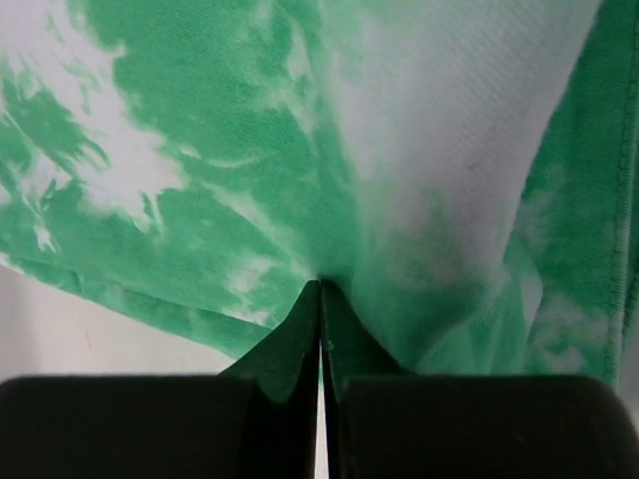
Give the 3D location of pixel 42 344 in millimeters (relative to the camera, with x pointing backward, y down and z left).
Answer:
(-335, 75, 197)

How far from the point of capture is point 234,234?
0.172 m

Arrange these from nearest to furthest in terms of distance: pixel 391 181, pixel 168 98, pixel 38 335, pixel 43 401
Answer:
pixel 43 401, pixel 391 181, pixel 168 98, pixel 38 335

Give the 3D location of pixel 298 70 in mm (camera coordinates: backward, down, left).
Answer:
(-125, -46, 5)

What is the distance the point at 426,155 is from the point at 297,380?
5.3 cm

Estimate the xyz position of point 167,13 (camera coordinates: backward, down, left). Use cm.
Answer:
(-14.2, -7.0, 4.7)

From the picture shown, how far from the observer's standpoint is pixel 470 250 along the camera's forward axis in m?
0.103

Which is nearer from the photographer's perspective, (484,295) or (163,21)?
(484,295)

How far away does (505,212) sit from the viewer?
0.100 m

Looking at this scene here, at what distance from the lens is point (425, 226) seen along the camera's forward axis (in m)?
0.105

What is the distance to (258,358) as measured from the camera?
0.290 ft

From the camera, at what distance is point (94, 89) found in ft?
0.570

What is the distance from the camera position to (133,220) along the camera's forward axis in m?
0.201

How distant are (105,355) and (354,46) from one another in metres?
0.264

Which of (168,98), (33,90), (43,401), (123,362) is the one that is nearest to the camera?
(43,401)

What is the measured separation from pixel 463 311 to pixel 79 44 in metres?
0.159

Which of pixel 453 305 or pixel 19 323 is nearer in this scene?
pixel 453 305

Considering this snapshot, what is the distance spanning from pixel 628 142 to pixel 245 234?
120 millimetres

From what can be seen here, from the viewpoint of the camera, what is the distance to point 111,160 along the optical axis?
18.9 cm

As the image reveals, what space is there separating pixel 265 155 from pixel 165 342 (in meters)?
0.151

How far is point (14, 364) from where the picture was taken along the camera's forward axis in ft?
1.220

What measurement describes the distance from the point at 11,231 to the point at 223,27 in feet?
0.650
